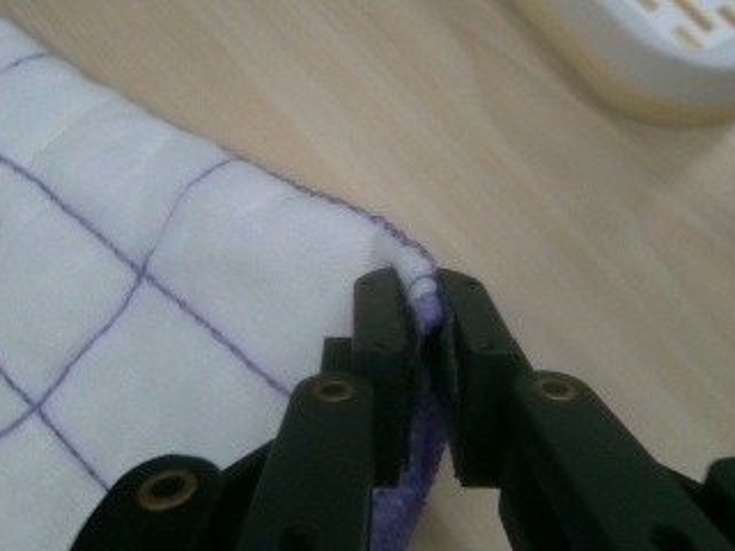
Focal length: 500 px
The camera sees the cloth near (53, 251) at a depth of 132 mm.
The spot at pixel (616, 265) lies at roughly 142 mm from the camera.
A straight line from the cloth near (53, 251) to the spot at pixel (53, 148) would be 41 mm long.
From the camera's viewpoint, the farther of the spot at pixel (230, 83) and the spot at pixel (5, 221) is the spot at pixel (230, 83).
